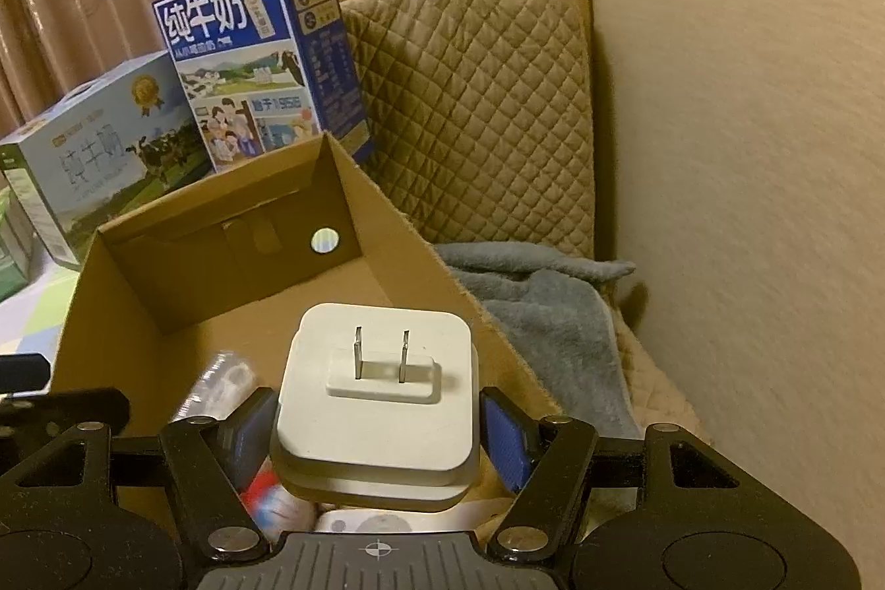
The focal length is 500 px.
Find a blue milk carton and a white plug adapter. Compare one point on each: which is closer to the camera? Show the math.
Blue milk carton: pixel (255, 37), depth ≈ 49.9 cm
White plug adapter: pixel (376, 422), depth ≈ 11.8 cm
Comparison: 11.8 < 49.9
Closer: white plug adapter
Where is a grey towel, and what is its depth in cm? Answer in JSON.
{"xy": [541, 294], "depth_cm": 70.2}
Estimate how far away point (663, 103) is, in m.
0.608
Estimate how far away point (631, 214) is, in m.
0.796
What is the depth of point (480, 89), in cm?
66.0
